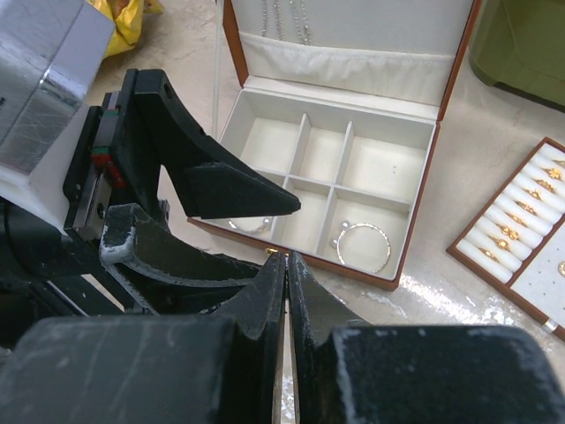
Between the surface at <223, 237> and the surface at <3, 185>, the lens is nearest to the surface at <3, 185>.
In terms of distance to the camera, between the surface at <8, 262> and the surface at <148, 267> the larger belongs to the surface at <8, 262>.
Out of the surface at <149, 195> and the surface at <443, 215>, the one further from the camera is the surface at <443, 215>.
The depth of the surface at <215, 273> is 15.8 cm.
